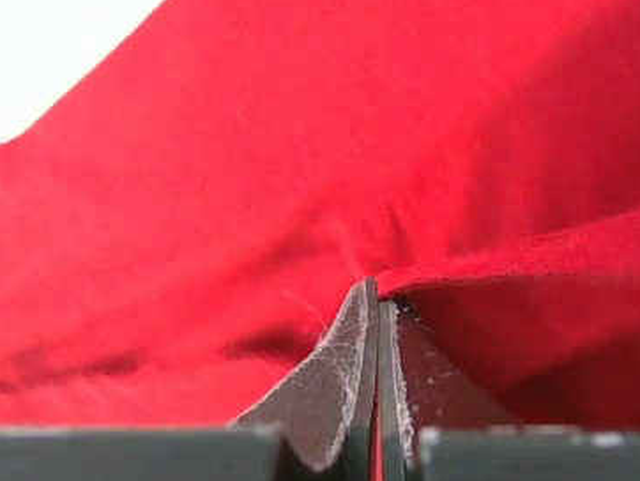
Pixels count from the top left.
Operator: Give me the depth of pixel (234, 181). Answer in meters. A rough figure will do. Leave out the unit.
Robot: 0.27
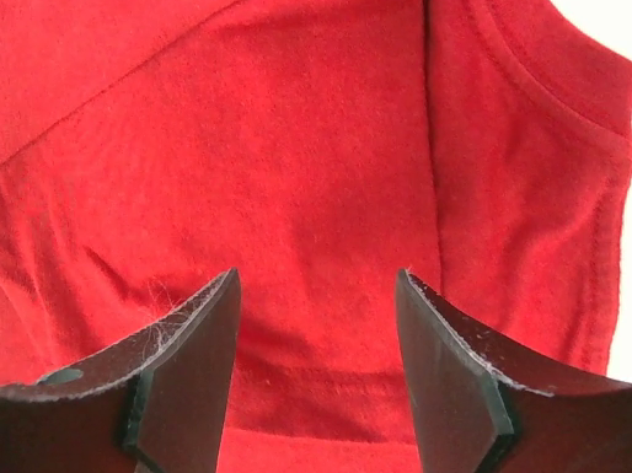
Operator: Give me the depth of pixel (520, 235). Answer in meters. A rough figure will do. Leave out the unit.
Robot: 0.16
